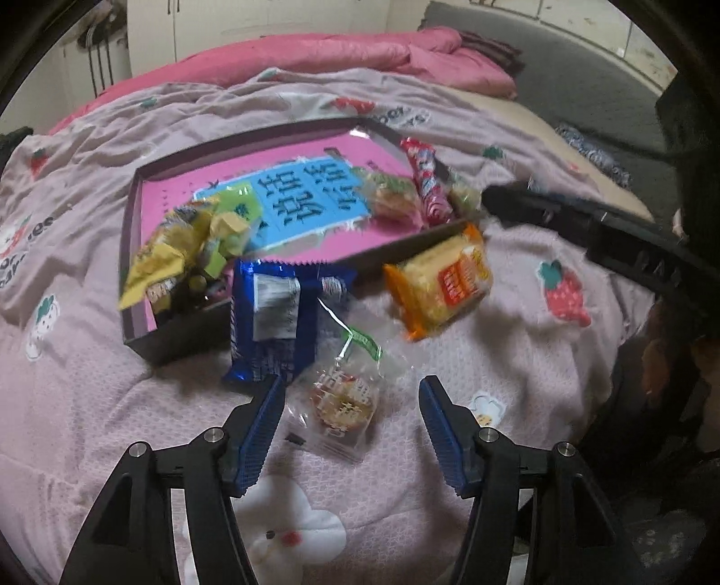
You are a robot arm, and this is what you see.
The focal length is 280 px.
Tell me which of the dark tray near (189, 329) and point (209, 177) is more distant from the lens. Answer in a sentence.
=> As for the dark tray near (189, 329) and point (209, 177), the farther away is point (209, 177).
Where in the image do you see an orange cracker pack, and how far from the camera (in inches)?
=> (443, 281), 6.8 inches
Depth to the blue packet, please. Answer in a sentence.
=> From the lens, the blue packet is about 4.8 inches away.
